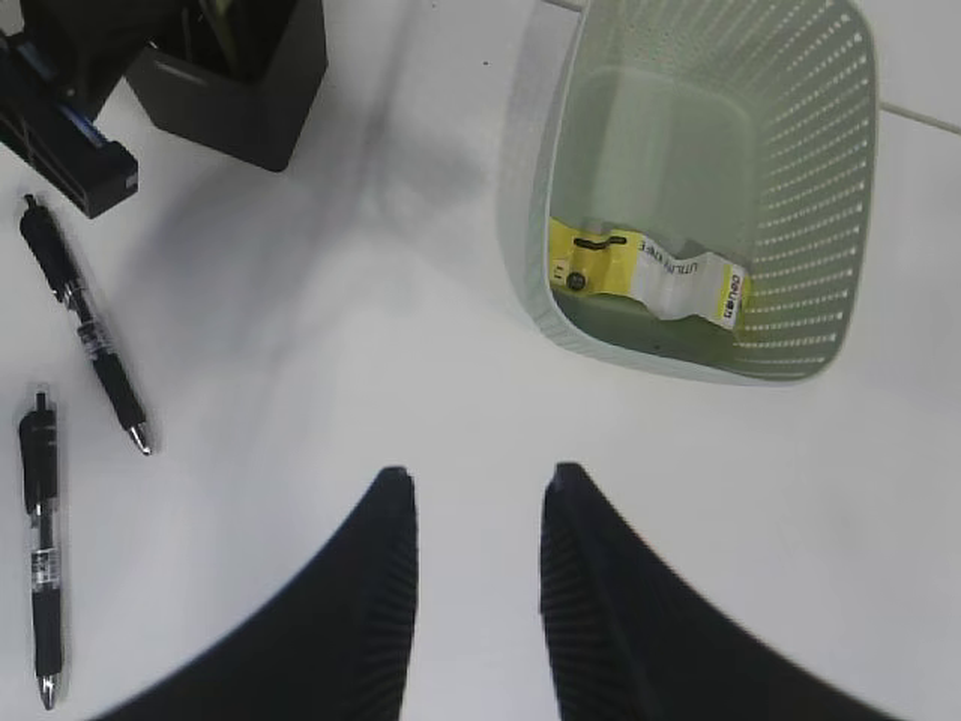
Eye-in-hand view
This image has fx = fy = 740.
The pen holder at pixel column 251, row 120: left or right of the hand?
left

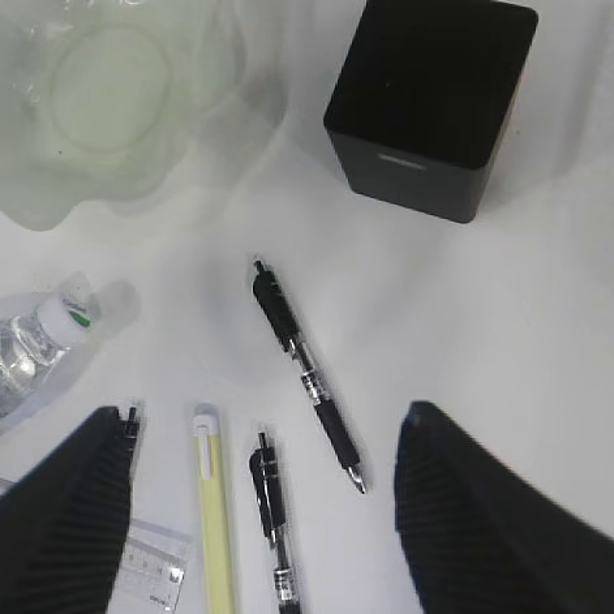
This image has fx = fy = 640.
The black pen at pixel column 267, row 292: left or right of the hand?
right

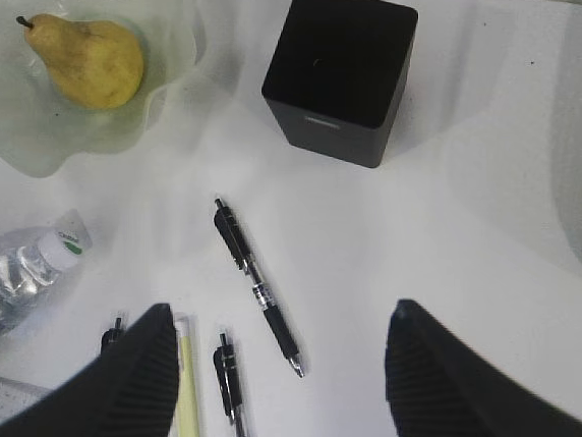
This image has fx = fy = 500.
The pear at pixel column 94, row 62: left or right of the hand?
left

